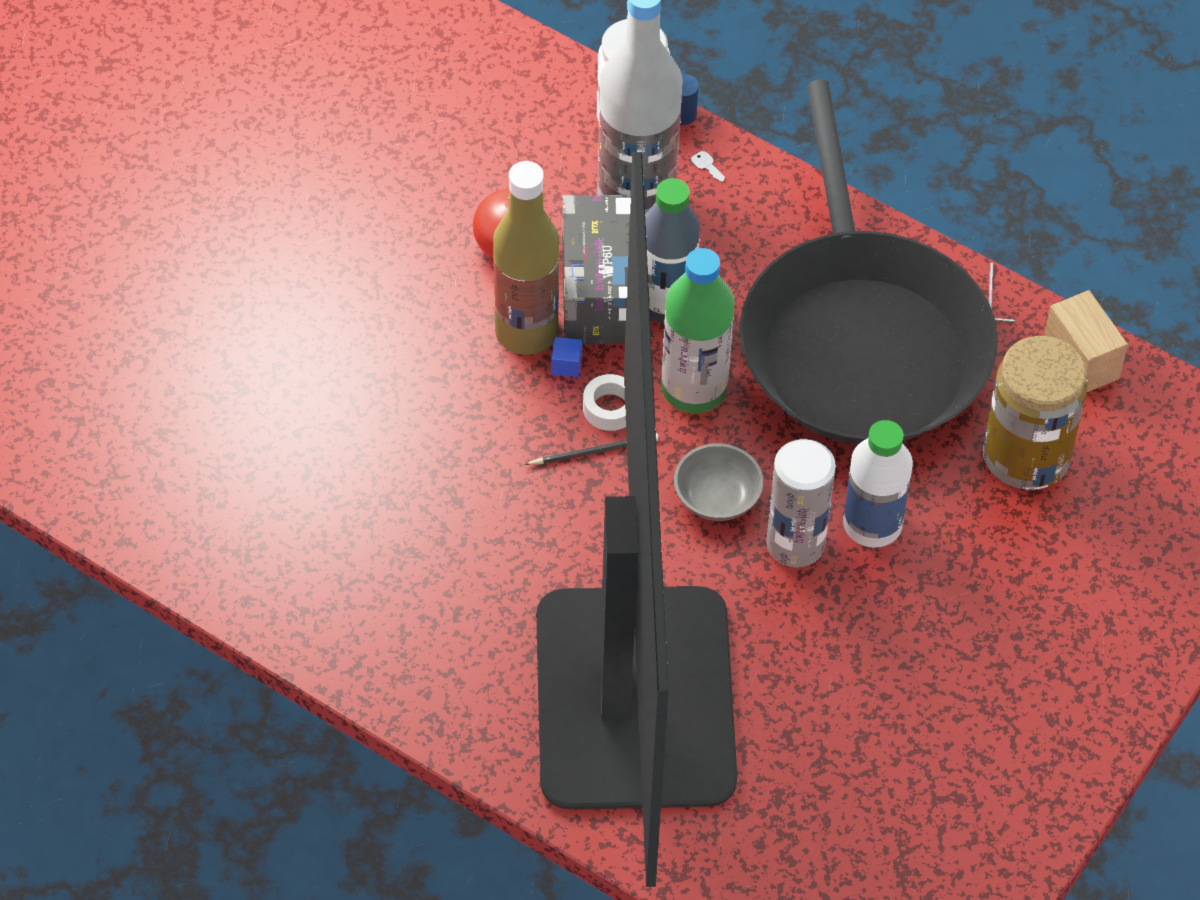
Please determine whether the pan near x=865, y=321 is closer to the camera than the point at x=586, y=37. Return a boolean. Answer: true
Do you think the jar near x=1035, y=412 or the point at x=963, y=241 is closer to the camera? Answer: the jar near x=1035, y=412
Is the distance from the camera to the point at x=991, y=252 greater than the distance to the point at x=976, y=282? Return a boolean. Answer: true
